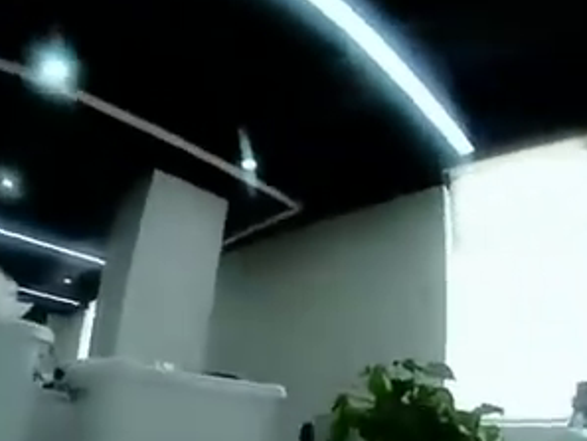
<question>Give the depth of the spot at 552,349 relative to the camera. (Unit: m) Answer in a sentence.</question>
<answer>Seen from the camera, the spot at 552,349 lies at a depth of 2.023 m.</answer>
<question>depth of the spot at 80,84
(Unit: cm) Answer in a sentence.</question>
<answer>Looking through the camera, the spot at 80,84 is about 261.6 cm away.</answer>
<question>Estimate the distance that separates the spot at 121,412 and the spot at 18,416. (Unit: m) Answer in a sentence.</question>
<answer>In the real scene, the spot at 121,412 and the spot at 18,416 are separated by 0.175 m, point to point.</answer>
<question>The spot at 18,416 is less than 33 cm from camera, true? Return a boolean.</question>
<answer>false</answer>
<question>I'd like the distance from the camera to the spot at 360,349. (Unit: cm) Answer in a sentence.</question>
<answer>Relative to the camera, the spot at 360,349 sits at a depth of 297.2 cm.</answer>
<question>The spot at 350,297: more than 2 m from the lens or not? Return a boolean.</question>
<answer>true</answer>
